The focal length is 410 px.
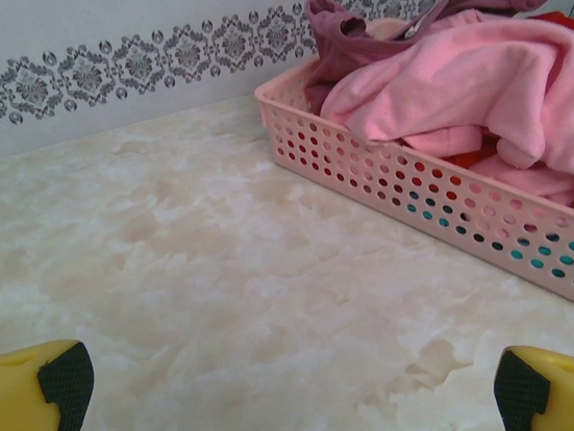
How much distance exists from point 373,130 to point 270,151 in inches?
6.99

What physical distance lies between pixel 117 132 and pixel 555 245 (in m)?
0.48

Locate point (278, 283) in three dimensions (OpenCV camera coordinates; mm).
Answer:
(-7, 55, 331)

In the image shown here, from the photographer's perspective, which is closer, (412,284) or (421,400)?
(421,400)

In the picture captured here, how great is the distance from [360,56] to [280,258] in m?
0.18

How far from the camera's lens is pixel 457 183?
0.30 meters

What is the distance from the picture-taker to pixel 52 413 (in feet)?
0.27

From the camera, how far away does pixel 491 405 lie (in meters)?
0.25

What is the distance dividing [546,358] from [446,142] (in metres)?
0.25

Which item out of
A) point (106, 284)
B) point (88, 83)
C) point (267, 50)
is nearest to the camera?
point (106, 284)

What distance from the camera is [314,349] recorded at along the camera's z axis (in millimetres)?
287

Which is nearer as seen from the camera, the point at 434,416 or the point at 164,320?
the point at 434,416

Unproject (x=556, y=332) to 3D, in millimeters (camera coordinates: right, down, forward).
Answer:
(190, 83, 285)

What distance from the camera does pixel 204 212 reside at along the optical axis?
1.299 feet

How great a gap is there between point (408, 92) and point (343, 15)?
103 mm

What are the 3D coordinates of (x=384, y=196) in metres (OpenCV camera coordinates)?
(0.087, -0.017, 0.363)

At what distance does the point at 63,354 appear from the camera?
85mm

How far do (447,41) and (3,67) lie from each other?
440 millimetres

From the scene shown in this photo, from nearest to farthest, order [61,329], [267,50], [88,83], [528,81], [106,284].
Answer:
[528,81], [61,329], [106,284], [88,83], [267,50]

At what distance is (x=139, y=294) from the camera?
0.33 metres

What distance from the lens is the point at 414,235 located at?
0.36 metres

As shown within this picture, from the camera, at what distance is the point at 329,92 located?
0.36m

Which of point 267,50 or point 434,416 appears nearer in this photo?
point 434,416
